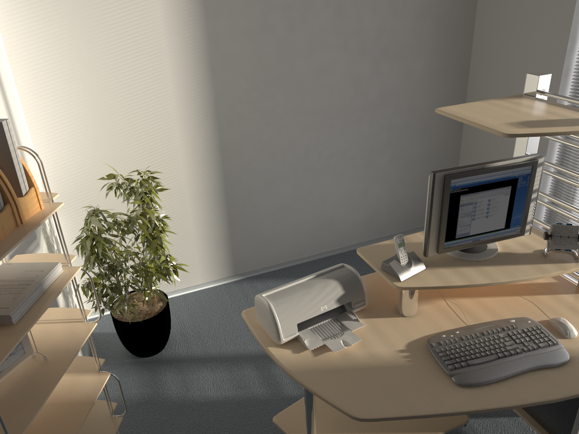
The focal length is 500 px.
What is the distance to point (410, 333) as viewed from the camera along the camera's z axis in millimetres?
1959

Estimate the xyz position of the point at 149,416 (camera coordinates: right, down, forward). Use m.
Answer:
(-0.72, 1.02, 2.58)

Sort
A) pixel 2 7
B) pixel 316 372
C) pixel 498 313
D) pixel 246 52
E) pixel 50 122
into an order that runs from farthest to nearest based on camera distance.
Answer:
pixel 246 52 > pixel 50 122 > pixel 2 7 > pixel 498 313 > pixel 316 372

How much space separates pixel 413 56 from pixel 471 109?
1.60m

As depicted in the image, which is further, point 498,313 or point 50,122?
point 50,122

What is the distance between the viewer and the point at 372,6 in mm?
3229

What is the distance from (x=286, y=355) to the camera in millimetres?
1884

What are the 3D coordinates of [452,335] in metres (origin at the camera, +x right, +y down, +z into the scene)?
(0.62, 0.45, 1.90)

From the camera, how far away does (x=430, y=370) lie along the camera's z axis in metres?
1.78

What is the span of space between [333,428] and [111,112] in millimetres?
2066

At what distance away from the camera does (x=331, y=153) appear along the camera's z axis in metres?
3.56

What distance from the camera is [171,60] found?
289cm

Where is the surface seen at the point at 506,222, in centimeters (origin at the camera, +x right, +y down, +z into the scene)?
(91, 2, 211)

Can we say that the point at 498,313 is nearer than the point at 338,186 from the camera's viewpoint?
Yes

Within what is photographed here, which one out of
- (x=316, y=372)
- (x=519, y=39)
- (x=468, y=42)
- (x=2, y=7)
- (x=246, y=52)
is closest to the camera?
(x=316, y=372)

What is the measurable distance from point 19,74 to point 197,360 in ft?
6.02

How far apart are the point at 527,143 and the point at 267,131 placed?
5.29 feet

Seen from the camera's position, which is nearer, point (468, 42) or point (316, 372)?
point (316, 372)

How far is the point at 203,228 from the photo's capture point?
11.2ft

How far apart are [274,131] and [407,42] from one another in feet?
3.65

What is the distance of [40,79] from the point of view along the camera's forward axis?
8.78ft

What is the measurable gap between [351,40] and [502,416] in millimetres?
2366

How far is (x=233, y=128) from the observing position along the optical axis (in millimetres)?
3202
